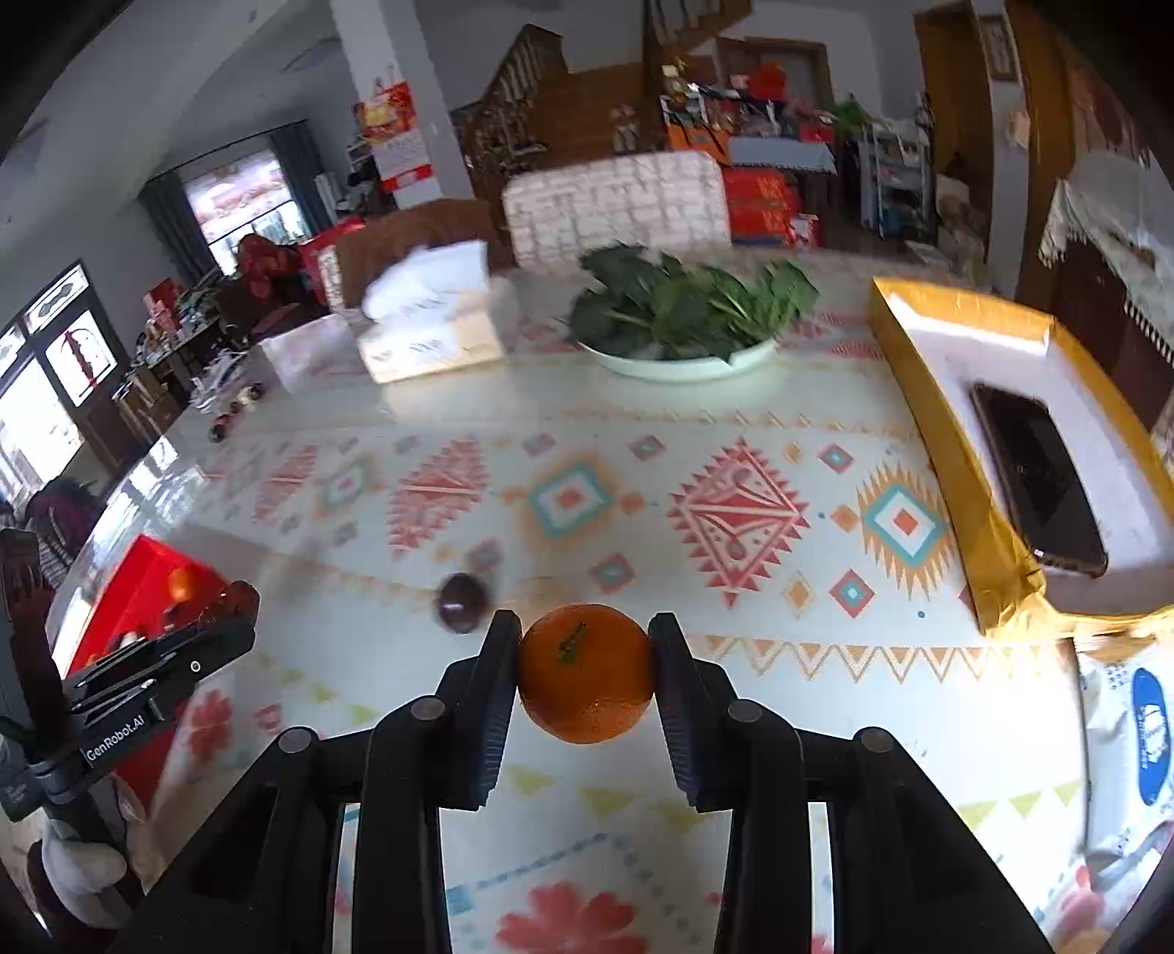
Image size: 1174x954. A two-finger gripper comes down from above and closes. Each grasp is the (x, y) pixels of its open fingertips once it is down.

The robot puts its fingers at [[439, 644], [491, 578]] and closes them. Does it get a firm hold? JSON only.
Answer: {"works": true}

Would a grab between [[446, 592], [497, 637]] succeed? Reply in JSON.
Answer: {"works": true}

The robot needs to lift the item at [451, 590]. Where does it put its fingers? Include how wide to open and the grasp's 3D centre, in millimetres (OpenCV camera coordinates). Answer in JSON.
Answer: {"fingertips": [[418, 651], [519, 572]], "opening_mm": 62, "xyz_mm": [-53, 50, 206]}

